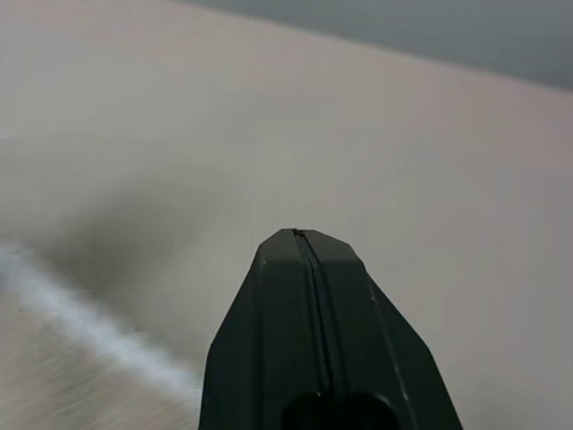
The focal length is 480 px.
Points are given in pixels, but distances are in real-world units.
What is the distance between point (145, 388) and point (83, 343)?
3.0 centimetres

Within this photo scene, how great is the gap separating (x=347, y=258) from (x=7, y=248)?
17.9 cm

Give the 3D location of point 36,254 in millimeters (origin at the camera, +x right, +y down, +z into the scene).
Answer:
(-112, 18, 204)

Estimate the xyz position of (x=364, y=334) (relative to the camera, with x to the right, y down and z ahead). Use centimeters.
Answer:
(1.0, 1.6, 6.5)

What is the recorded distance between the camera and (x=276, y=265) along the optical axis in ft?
0.244

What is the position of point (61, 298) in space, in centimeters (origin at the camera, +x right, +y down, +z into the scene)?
(-9.1, 3.4, 18.5)

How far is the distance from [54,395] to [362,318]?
0.135 metres

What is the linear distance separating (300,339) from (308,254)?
1.9 centimetres

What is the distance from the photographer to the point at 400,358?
64 millimetres

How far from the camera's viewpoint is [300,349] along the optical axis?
0.063 m

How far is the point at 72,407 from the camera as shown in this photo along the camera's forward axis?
154 mm

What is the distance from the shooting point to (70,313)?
0.591 feet

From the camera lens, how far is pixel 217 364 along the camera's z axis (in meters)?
0.063

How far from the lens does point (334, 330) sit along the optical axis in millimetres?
65

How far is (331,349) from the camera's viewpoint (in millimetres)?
63

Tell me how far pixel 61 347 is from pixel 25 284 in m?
0.036

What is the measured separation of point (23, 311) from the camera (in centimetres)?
17.8

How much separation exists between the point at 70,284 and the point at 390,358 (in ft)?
0.556
